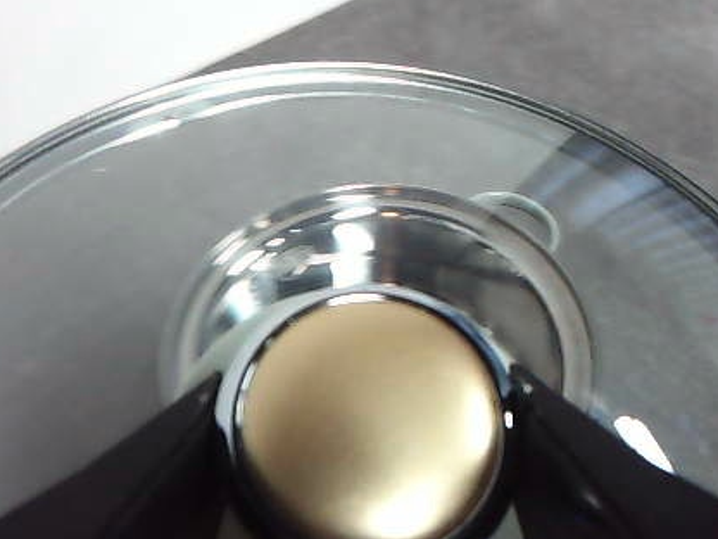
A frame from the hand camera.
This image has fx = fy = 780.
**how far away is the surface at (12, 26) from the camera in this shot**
66.7 cm

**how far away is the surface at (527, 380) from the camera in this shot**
12.3 cm

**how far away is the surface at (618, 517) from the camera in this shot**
9.0 cm

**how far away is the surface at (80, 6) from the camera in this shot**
69.8 cm

